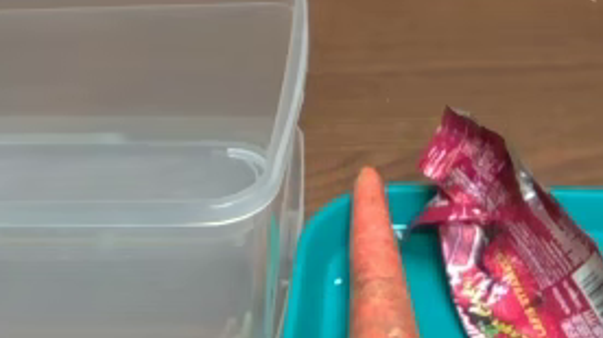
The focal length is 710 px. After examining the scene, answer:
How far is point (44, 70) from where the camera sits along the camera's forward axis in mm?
393

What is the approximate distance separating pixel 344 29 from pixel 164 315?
322 millimetres

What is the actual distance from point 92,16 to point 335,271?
0.183 meters

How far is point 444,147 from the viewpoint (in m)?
0.319

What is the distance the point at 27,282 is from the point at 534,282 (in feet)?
0.632

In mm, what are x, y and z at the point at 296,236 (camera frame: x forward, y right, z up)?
(340, -3, -32)

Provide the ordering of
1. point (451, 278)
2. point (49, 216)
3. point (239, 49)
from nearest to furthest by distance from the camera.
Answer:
point (49, 216)
point (451, 278)
point (239, 49)

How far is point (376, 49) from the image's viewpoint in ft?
1.638

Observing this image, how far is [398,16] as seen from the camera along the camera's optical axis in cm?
53.8

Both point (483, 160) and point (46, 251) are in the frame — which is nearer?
point (46, 251)

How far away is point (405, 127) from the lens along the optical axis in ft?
1.384

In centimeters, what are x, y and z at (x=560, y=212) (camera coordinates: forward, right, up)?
(28.6, 10.3, -1.7)

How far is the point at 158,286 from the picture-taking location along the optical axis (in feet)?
0.794

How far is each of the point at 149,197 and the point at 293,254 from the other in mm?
96

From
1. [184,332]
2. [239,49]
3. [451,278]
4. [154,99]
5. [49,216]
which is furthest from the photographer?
[154,99]

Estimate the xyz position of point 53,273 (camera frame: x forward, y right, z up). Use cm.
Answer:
(23.7, -8.3, -3.5)

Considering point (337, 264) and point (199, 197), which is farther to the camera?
point (199, 197)

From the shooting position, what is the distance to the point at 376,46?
19.78 inches

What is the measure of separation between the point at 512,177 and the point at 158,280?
0.495 ft

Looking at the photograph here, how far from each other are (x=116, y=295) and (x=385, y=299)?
101 millimetres

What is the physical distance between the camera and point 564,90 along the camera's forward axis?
444 millimetres

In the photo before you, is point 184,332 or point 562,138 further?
point 562,138

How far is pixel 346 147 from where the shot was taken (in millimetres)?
411
